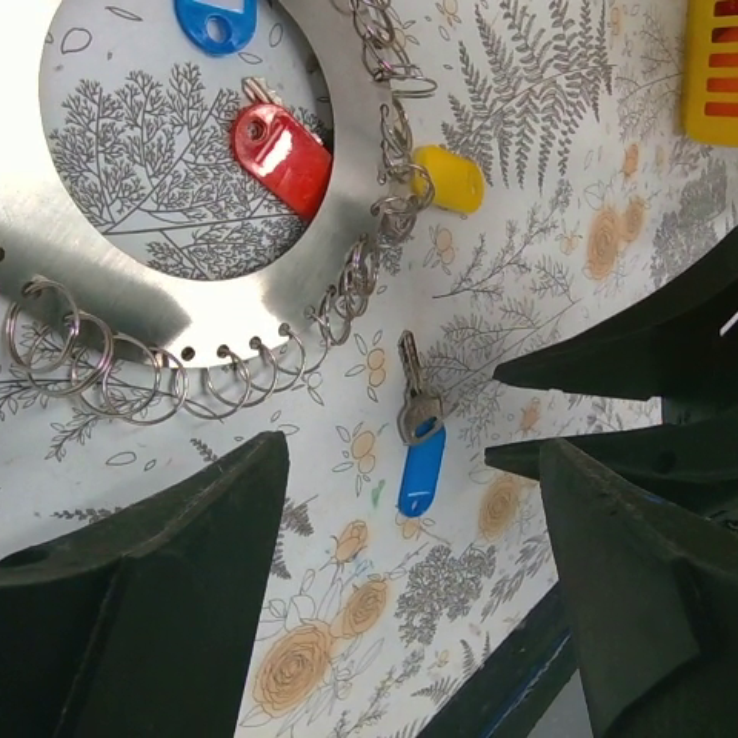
Q1. If a spotlight crossed the photo starting at the left edge, would it light the blue key @ column 239, row 31 after or before lighting the centre?
A1. before

Q2. If both were identical tools, which would look smaller to this wrist camera, the yellow key @ column 457, row 177 or the blue key @ column 239, row 31?
A2. the yellow key

Q3. If depth is the z coordinate along the optical axis, pointing away from the lens, is the depth of the blue key @ column 239, row 31 lower than that of the yellow key @ column 457, row 177?
A3. yes

Q4. If a text caption were centered exactly between the blue key @ column 239, row 31 and the yellow key @ column 457, row 177, on which side of the caption would the blue key @ column 239, row 31 be: right or left?
A4. left

Q5. Which of the blue key @ column 239, row 31 or the yellow key @ column 457, row 177 leaves more empty space between itself and the bottom of the image?
A5. the blue key

Q6. Looking from the camera, should the label 'the red key @ column 272, row 146 is on the right of the yellow key @ column 457, row 177' be rejected?
A6. yes

